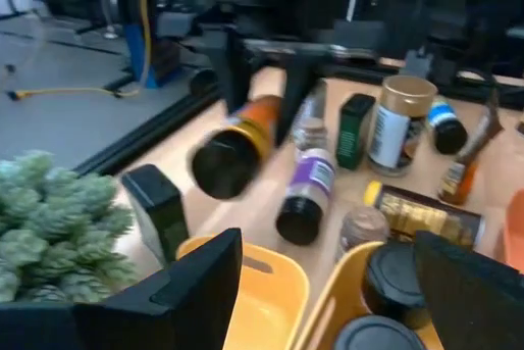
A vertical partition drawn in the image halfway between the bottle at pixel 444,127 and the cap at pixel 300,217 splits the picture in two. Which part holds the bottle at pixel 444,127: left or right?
right
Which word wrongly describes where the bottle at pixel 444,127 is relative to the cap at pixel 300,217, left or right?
left
